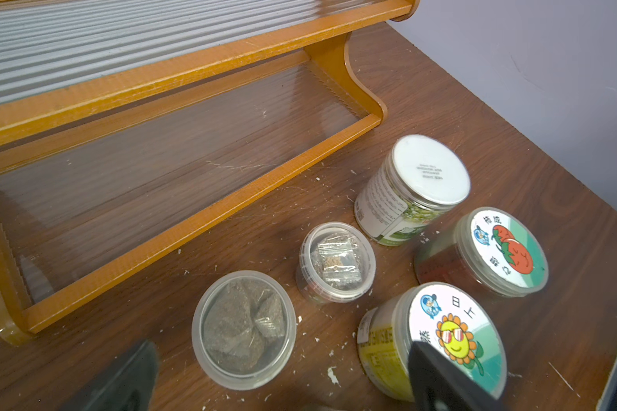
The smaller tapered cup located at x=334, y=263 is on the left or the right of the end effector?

Relative to the end effector, the smaller tapered cup located at x=334, y=263 falls on the right.

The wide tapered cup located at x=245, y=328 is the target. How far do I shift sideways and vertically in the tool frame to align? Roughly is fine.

The alignment correction needed for the wide tapered cup located at x=245, y=328 in the gripper's own frame is 26 millimeters to the left and 86 millimeters down.

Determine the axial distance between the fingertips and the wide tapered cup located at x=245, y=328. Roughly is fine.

Counting only the direction the gripper points, the wide tapered cup located at x=245, y=328 is ahead of the jaw tips by 75 millimeters.

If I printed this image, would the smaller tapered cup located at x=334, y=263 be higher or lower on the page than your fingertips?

In the image, the smaller tapered cup located at x=334, y=263 appears higher than the fingertips.

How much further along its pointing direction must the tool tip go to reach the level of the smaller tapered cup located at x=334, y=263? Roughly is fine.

For the fingertips to be even with the smaller tapered cup located at x=334, y=263, the arm must advance 127 millimeters.

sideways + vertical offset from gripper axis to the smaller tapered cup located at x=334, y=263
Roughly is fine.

To line the gripper up with the smaller tapered cup located at x=334, y=263 in its own frame, it should move 51 millimeters to the right and 72 millimeters down.

